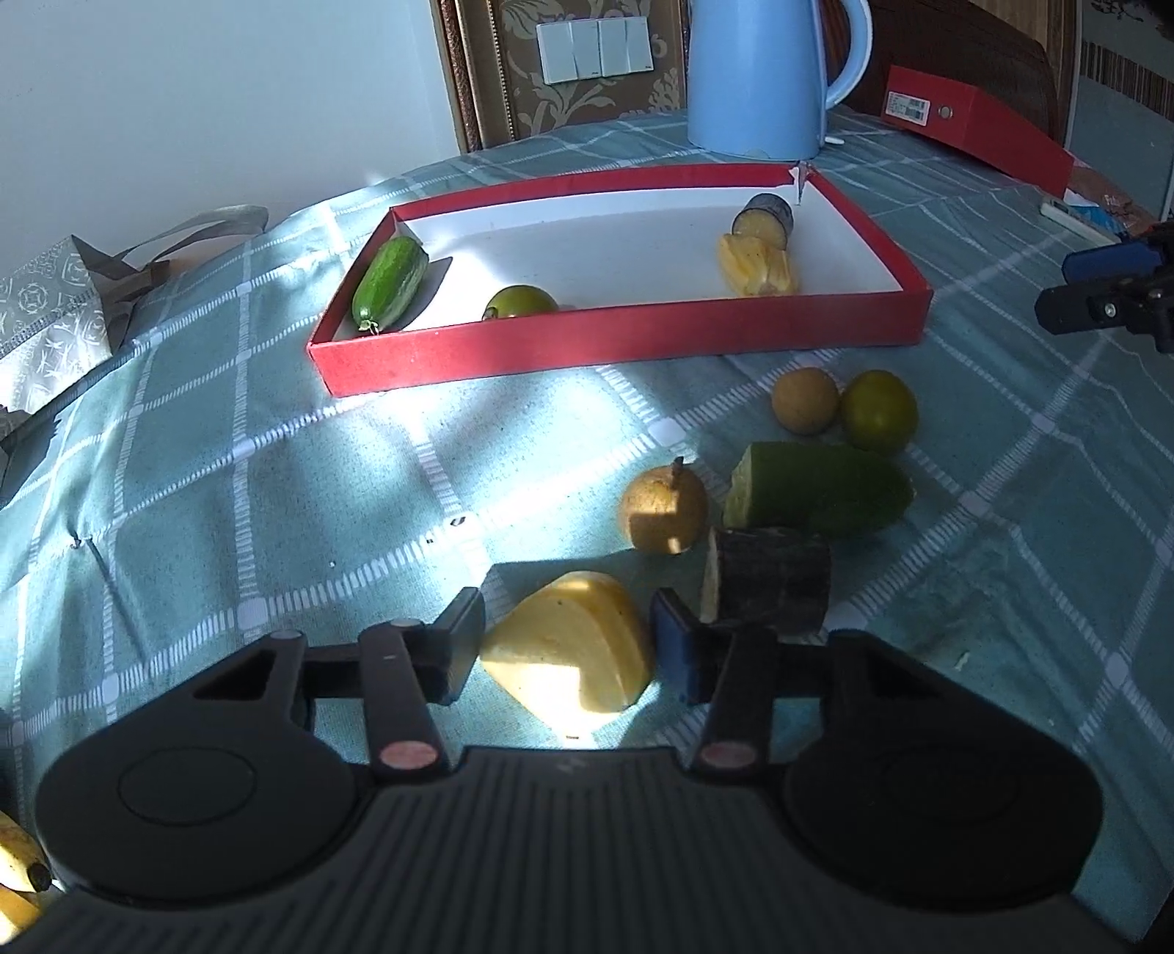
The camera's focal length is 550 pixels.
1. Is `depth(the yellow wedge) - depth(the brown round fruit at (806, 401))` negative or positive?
Negative.
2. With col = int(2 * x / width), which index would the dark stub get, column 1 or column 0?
Column 1.
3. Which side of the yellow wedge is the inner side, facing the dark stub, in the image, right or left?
Right.
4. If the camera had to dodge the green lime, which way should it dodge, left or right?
Left.
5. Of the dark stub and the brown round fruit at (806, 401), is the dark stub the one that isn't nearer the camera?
No.
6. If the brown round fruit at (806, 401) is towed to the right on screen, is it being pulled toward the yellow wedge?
No.
